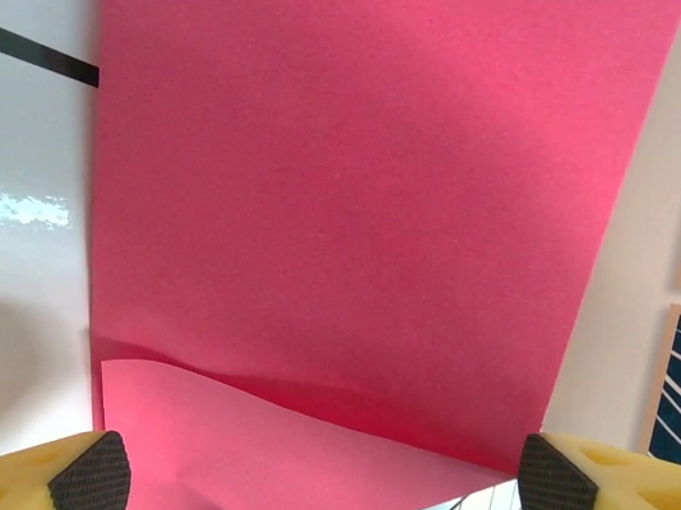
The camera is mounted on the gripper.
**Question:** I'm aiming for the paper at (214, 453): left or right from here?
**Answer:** Left.

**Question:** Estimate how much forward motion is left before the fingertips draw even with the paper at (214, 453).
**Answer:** About 1.7 centimetres, forward only.

